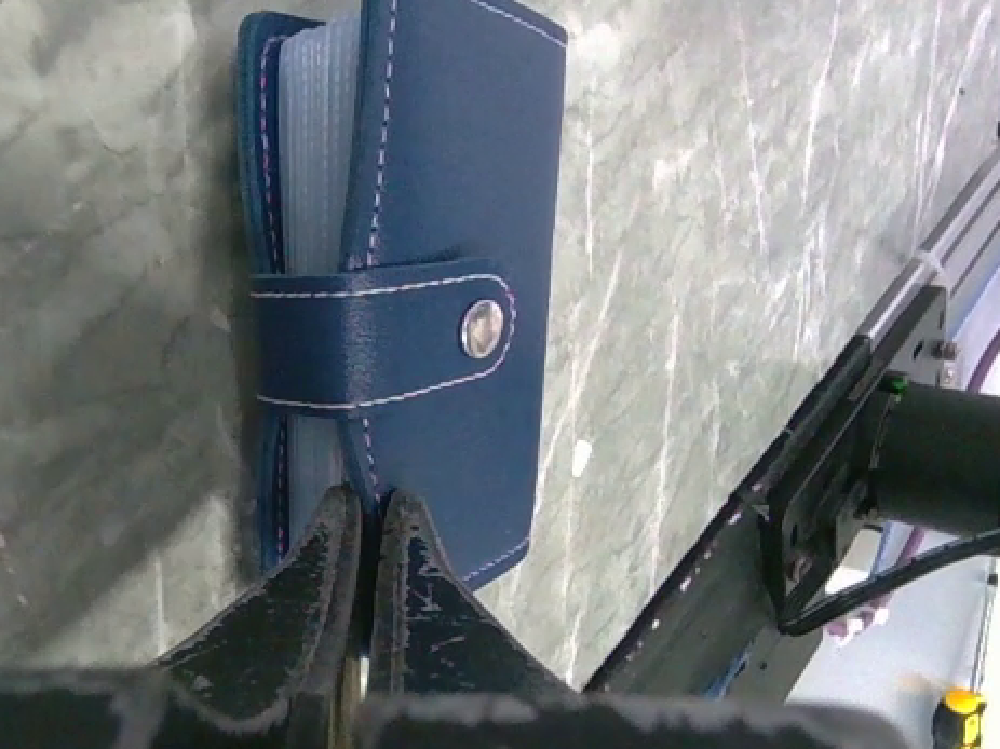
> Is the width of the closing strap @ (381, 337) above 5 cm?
Nope
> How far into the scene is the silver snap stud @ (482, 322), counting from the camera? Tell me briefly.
15.4 cm.
